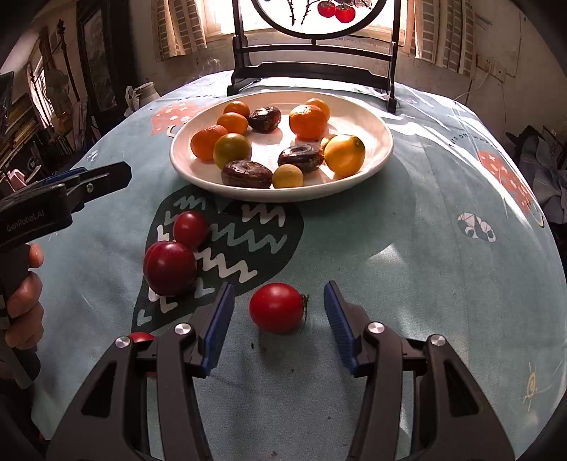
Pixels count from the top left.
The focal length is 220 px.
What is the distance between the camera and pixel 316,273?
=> 0.148 m.
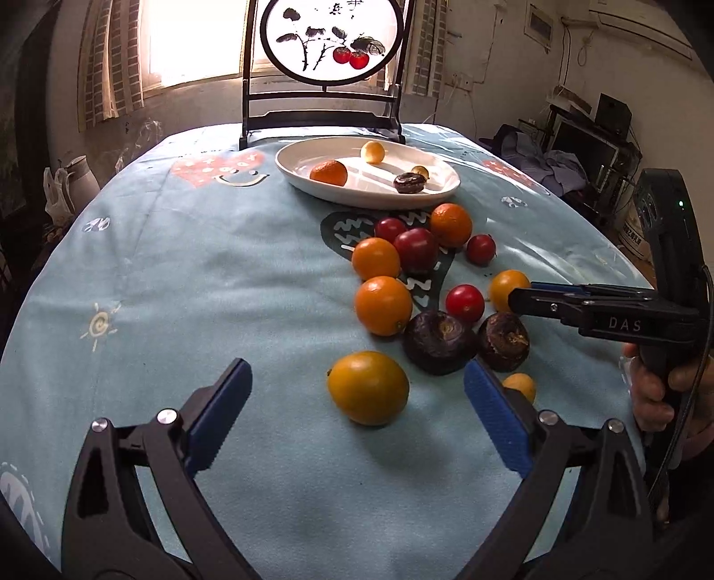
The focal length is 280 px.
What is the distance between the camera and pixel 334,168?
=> 0.294 m.
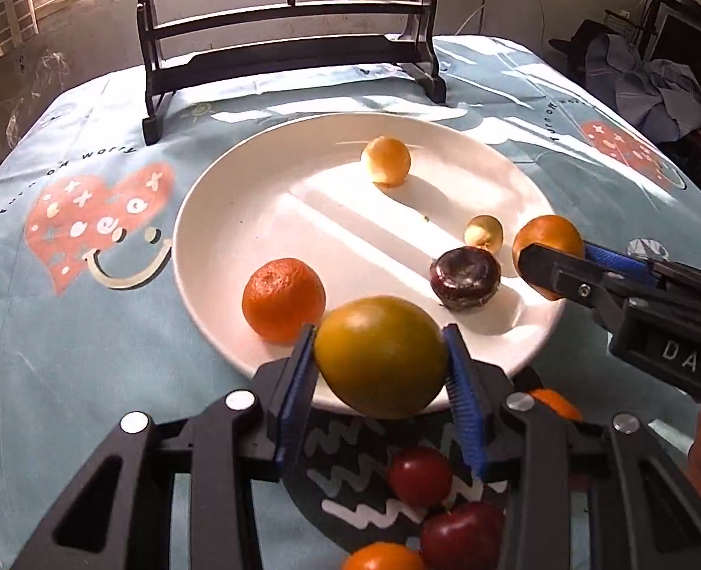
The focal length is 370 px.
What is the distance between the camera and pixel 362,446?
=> 0.173 m.
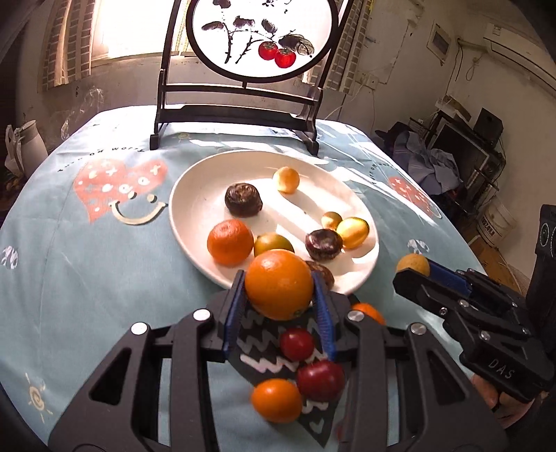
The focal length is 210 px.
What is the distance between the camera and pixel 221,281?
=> 0.158 m.
